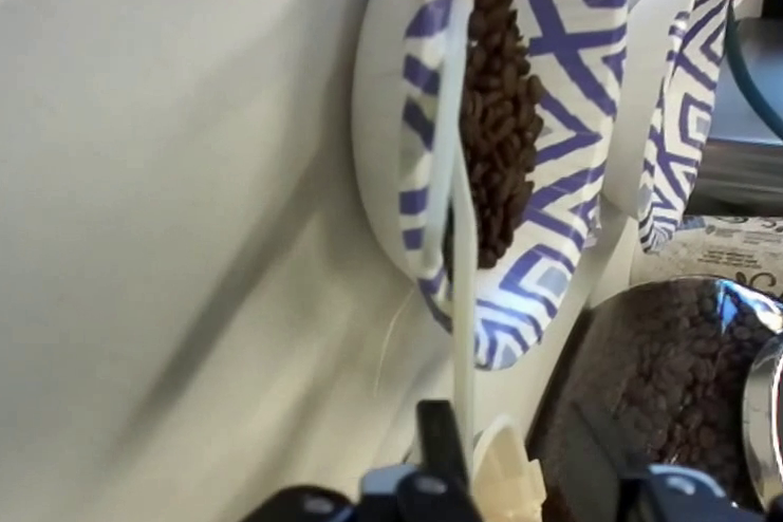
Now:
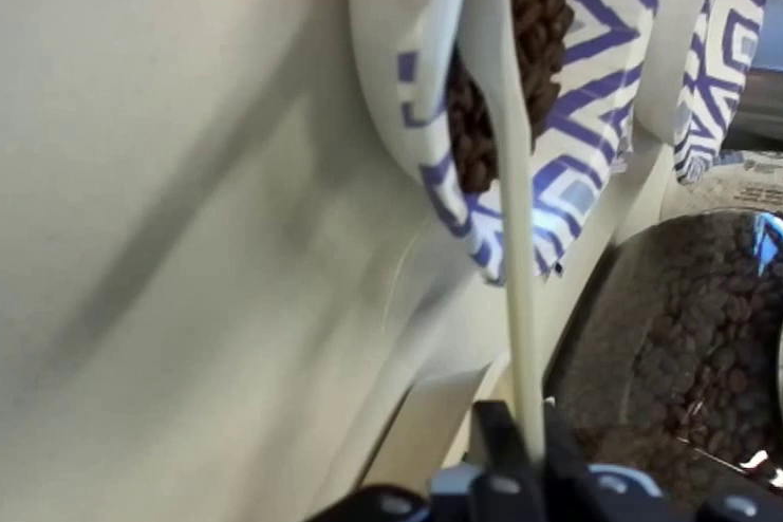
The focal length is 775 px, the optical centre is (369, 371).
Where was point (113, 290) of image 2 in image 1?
[160, 395]
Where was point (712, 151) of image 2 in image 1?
[675, 221]
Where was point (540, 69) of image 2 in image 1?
[515, 171]
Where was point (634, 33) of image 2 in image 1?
[597, 136]
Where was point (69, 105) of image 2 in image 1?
[130, 249]
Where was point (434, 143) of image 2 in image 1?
[431, 261]
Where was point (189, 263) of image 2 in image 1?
[221, 366]
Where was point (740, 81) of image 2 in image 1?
[696, 157]
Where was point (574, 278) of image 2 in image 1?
[553, 342]
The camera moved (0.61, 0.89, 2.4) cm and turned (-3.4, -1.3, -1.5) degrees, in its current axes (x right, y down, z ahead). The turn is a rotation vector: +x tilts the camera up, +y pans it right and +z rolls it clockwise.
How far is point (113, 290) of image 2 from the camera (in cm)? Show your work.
Same point in image 1: (160, 395)
Lens distortion: small
With the camera's turn undone = (160, 395) rotated by (3.4, 1.3, 1.5) degrees = (179, 344)
Parallax in x = 179 - 113 = 66 px
Pixels from centre = 179 - 369 = -190 px
Depth = (focal length · move right - pixels from centre · move ahead) / parallax = (775 · 0.61 - (-190) · 2.4) / 66 = (472.75 - (-456)) / 66 = 928.75 / 66 = 14.1 cm
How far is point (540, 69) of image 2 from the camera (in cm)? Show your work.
Same point in image 1: (515, 171)
Lens distortion: small
With the camera's turn undone = (515, 171) rotated by (3.4, 1.3, 1.5) degrees = (542, 124)
Parallax in y = 124 - 69 = 55 px
Pixels from centre = 124 - 371 = -247 px
Depth = (focal length · move down - pixels from centre · move ahead) / parallax = (775 · 0.89 - (-247) · 2.4) / 55 = (689.75 - (-592.8)) / 55 = 1282.55 / 55 = 23.3 cm
